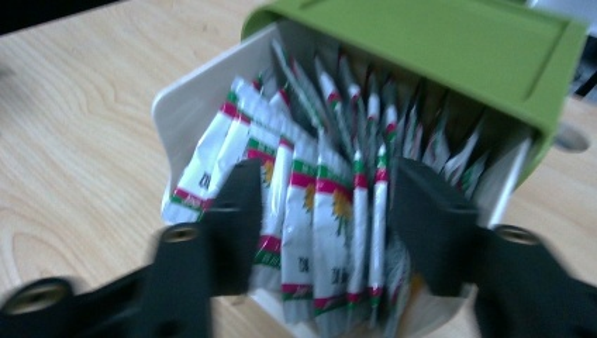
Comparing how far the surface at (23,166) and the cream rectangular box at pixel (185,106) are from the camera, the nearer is the cream rectangular box at pixel (185,106).
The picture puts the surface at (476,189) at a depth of 0.132 meters.
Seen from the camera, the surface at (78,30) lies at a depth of 0.380 meters.
